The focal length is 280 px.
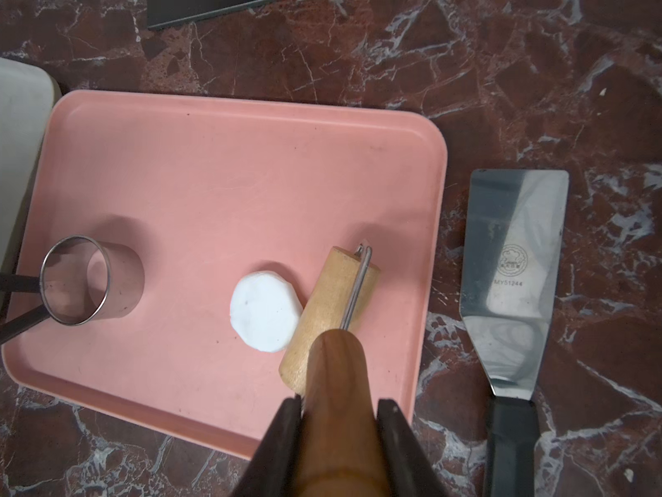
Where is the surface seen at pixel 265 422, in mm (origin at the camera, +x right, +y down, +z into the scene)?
(-53, 133, 231)

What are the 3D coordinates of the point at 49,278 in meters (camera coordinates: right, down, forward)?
(-0.241, 0.024, 0.245)

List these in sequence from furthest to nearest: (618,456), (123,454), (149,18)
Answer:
(149,18) → (123,454) → (618,456)

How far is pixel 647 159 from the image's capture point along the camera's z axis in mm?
195

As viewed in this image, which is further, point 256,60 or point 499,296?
point 256,60

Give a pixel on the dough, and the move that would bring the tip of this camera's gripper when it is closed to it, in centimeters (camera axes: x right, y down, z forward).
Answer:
(265, 312), offset (-5.6, -0.3, 13.2)

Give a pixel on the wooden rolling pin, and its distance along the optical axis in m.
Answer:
(327, 309), 0.182 m

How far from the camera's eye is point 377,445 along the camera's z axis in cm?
6.6

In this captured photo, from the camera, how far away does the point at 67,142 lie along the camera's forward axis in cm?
29.1

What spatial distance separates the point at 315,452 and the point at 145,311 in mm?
259

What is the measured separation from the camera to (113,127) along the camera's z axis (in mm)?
282

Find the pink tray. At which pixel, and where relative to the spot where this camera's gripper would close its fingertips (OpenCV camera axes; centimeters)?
(207, 172), offset (-11.5, -11.5, 16.3)

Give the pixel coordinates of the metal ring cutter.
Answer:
[78, 279]

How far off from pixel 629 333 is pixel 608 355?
2.0 cm

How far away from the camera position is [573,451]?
19.0 centimetres

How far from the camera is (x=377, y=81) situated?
0.24 m

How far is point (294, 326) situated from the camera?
221mm

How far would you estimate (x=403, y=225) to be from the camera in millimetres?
220

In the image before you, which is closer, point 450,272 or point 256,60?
point 450,272

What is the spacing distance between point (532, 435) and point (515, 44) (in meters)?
0.27

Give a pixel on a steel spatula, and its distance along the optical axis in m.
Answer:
(512, 259), 0.199 m

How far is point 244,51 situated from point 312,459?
12.03 inches
